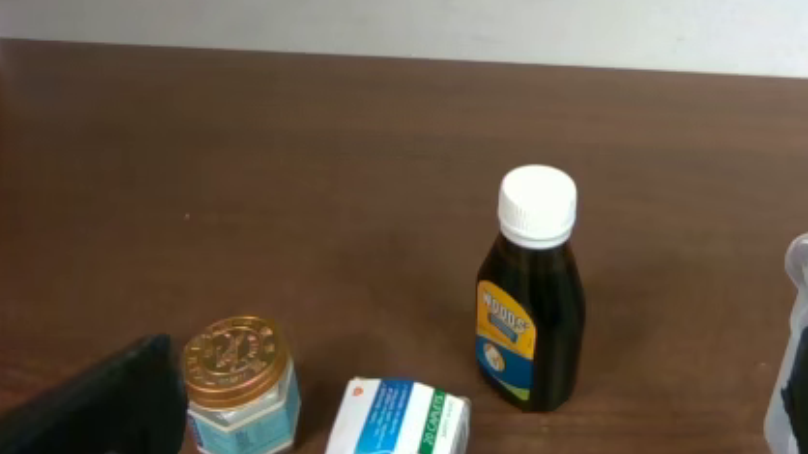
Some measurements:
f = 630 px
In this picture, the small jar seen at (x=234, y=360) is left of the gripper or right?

Left, I think.

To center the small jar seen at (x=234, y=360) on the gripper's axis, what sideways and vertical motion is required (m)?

You'd move 0.099 metres to the left and 0.110 metres down.

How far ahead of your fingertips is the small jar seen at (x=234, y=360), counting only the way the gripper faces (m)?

Looks like 0.109 metres.

